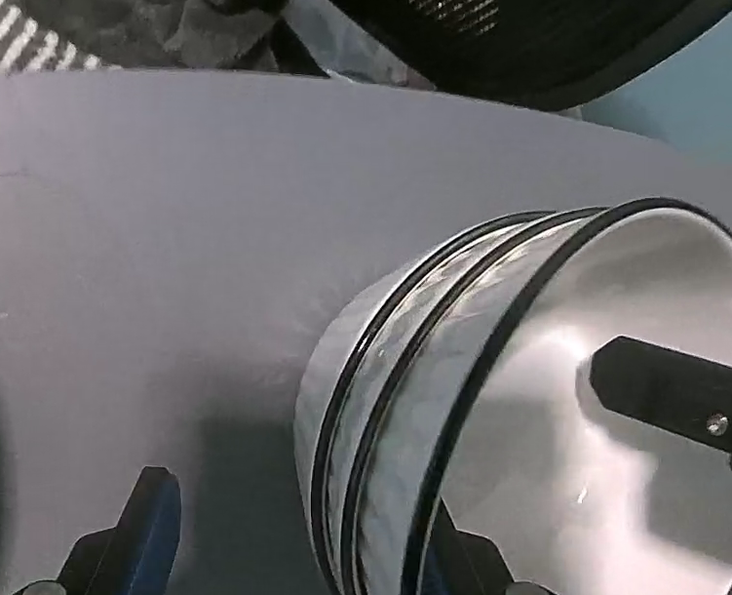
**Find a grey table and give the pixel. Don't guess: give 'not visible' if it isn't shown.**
x=92, y=257

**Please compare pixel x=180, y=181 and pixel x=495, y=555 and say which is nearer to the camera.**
Pixel x=495, y=555.

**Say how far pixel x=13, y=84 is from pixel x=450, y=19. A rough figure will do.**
0.23 meters.

